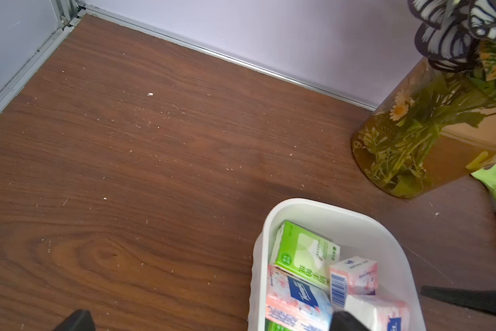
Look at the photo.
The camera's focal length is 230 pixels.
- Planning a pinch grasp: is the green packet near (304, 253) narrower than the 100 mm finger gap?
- Yes.
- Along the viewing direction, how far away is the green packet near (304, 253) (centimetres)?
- Roughly 26.3 cm.
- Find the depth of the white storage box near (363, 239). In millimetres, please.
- It's 266 mm away.
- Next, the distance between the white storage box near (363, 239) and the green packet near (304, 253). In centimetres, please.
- Looks like 7.1 cm.
